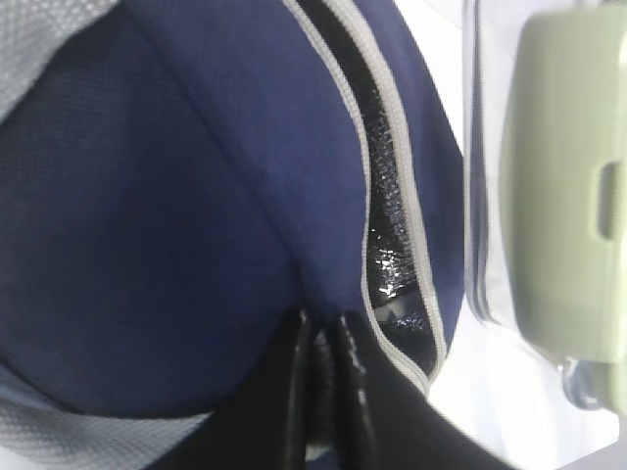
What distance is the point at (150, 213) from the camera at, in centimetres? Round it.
11
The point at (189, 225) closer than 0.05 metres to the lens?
No
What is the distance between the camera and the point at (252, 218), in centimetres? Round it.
11
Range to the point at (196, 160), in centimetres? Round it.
11
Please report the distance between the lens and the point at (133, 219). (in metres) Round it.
0.11
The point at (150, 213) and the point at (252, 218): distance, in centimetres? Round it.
2
